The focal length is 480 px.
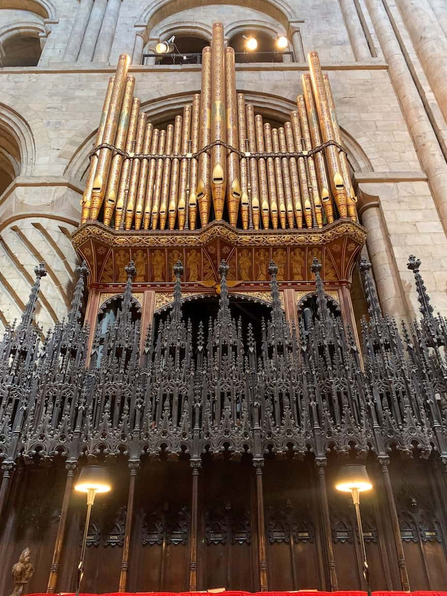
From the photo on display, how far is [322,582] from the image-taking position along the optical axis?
18.3ft

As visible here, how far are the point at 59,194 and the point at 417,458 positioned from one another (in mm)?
7760

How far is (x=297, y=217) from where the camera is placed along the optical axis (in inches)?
325

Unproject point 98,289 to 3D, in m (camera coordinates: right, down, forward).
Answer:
(-2.10, -0.14, 8.14)

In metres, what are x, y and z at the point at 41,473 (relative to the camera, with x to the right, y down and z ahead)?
(-2.36, 2.27, 6.26)

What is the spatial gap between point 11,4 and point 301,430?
16.0 meters

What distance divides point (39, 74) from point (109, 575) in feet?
37.0

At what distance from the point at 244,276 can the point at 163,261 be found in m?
1.39

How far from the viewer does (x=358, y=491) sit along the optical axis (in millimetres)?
4630

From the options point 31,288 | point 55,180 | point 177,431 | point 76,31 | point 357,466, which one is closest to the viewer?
point 357,466

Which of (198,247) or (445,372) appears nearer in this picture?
(445,372)

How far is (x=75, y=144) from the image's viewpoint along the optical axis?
10.5 meters

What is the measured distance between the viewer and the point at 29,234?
8.91 metres

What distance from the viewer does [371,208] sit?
942 centimetres

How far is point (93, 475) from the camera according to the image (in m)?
4.43

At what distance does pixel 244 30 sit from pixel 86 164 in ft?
24.7

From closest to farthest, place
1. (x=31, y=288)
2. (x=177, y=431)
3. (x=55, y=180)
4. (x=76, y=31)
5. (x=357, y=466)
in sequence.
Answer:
(x=357, y=466), (x=177, y=431), (x=31, y=288), (x=55, y=180), (x=76, y=31)

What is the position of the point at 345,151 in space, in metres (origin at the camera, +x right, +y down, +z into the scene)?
(2.35, -2.83, 9.34)

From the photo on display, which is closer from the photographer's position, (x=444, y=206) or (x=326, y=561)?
(x=326, y=561)

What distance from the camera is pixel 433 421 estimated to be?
5.72 metres

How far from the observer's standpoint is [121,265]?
8.14 m

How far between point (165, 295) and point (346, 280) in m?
3.06
